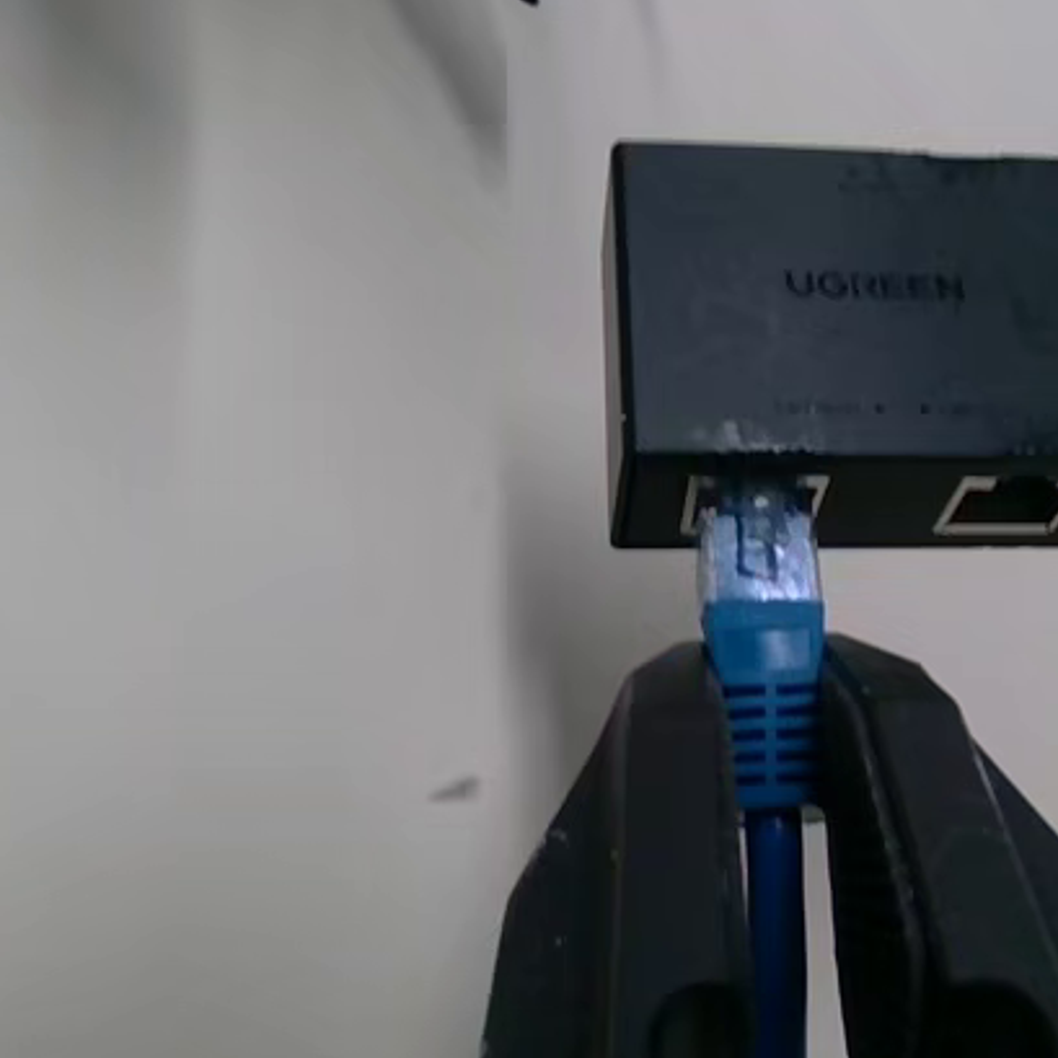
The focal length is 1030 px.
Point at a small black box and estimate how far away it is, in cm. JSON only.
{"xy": [883, 332], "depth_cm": 10.3}
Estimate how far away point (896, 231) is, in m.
0.11
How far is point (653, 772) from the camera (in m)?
0.07
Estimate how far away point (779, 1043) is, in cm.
8.3
